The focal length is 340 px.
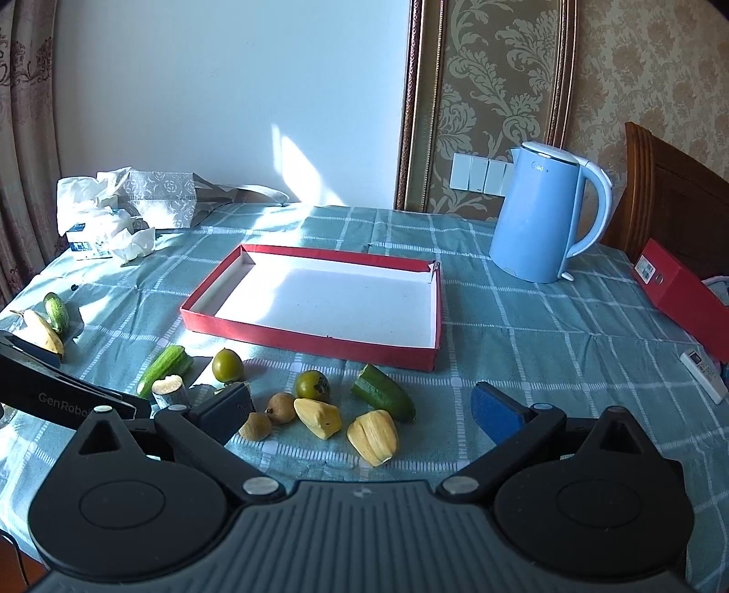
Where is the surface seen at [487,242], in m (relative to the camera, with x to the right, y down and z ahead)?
(0.260, -0.126, 0.662)

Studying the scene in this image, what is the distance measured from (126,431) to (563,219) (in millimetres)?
609

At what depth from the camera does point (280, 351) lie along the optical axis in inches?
15.35

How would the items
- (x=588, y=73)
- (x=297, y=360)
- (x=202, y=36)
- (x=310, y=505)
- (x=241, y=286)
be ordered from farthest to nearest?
(x=202, y=36) → (x=588, y=73) → (x=241, y=286) → (x=297, y=360) → (x=310, y=505)

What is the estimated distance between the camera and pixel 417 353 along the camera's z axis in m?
0.357

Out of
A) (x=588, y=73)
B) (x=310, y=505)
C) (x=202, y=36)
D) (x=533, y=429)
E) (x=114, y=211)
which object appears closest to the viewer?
(x=310, y=505)

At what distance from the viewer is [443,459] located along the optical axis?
28.6cm

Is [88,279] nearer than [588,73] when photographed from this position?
Yes

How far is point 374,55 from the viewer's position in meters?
0.664

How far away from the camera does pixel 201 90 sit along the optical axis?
0.737 m

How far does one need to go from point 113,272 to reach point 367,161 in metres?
0.650

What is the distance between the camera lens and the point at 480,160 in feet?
2.410

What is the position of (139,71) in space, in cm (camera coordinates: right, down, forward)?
(-67.1, -70.3, 68.3)

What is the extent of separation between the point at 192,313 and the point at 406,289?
297 millimetres

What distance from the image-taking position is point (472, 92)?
0.647 m

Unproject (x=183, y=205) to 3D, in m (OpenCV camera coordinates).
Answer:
(-0.371, -0.204, 0.623)

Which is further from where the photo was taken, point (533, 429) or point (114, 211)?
point (114, 211)

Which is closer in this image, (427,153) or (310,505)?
(310,505)

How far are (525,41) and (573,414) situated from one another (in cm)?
78.7

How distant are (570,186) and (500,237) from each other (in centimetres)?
16.8

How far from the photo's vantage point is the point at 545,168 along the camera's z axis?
0.459 meters

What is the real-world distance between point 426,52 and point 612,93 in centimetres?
54.4

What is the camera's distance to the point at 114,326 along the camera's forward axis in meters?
0.395
